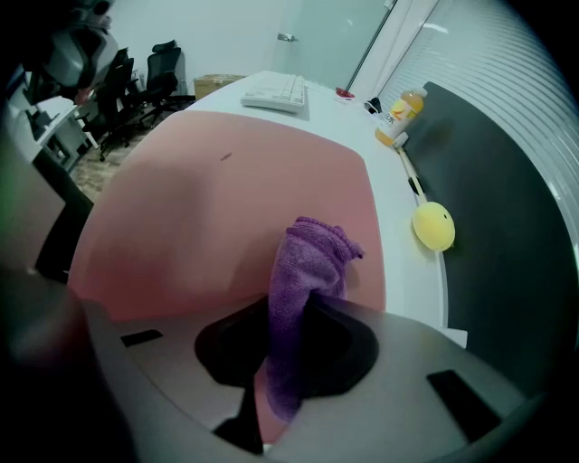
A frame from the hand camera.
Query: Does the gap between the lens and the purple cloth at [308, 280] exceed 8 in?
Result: no
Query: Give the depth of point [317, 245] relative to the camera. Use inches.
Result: 3.8 in
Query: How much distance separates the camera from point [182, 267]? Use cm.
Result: 10.0 cm
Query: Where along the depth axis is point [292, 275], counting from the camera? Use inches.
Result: 3.4 in
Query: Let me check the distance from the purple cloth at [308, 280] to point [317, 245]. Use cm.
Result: 2.6 cm
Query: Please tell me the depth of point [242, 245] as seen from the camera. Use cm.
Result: 12.2 cm
